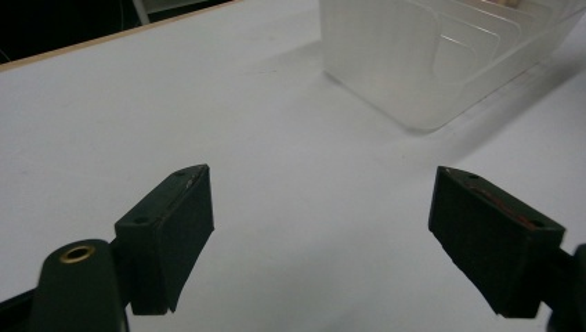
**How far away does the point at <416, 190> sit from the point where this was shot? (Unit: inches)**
About 7.8 inches from the camera.

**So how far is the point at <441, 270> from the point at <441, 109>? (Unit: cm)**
Around 10.9 centimetres.

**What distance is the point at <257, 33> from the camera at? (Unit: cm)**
Roughly 34.9 centimetres.

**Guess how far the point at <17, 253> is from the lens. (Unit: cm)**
That's 17.8 centimetres.

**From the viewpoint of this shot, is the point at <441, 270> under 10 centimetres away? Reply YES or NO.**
NO

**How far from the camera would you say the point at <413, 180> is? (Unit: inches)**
Approximately 8.0 inches.

